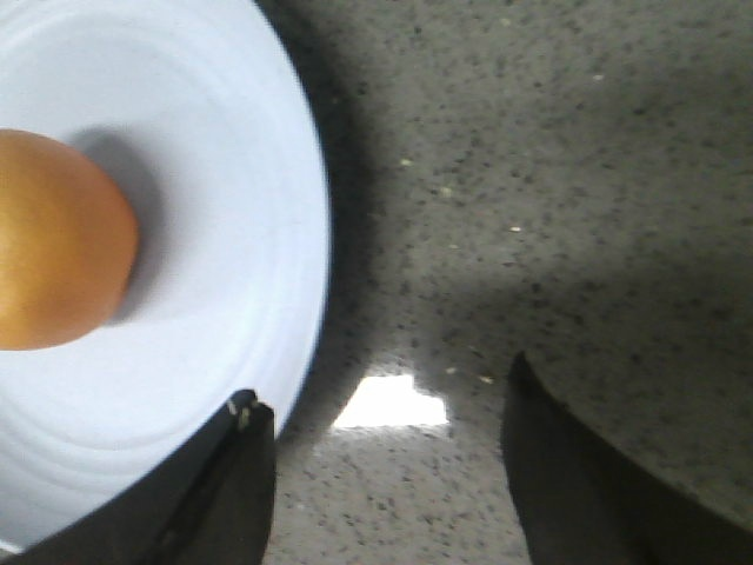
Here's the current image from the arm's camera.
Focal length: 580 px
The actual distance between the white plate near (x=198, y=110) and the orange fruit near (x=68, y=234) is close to 2.6 inches.
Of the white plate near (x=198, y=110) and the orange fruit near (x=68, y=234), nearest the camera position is the orange fruit.
